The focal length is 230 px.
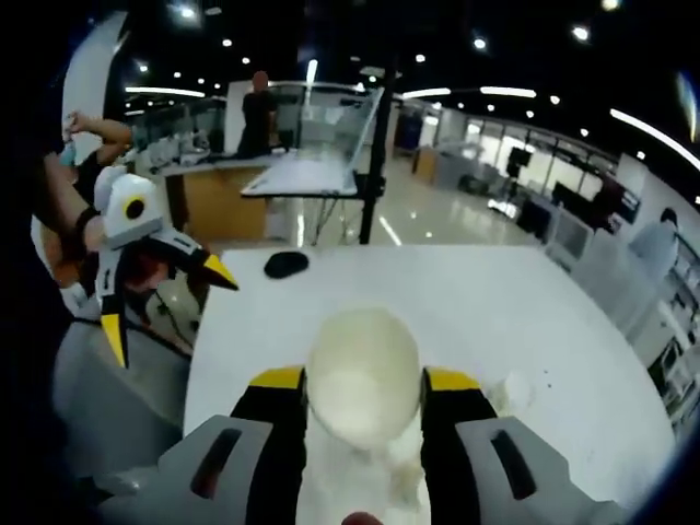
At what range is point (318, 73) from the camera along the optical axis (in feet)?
12.757

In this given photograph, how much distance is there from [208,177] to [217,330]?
167.0cm

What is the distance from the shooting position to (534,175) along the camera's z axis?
3.688m

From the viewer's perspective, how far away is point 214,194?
1.518 m

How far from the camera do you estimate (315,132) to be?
4.762 metres

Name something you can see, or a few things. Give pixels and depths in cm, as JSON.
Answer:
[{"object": "black mouse", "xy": [287, 263], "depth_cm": 47.4}]

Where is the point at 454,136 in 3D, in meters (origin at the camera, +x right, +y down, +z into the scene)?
(2.114, -2.981, 4.418)

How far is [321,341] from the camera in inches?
4.58

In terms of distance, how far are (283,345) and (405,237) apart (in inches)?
93.98

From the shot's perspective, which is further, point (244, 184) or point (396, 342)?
point (244, 184)

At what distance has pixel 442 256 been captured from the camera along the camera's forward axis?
0.629 m

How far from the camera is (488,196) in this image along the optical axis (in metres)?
4.455

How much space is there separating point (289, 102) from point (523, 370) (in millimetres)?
5913

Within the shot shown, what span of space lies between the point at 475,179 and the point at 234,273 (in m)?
5.215

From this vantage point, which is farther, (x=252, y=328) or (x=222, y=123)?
(x=222, y=123)

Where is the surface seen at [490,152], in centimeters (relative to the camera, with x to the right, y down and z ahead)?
(287.3, -254.7, 417.2)

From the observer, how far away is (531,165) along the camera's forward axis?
12.051 feet

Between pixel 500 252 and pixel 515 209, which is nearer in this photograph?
pixel 500 252
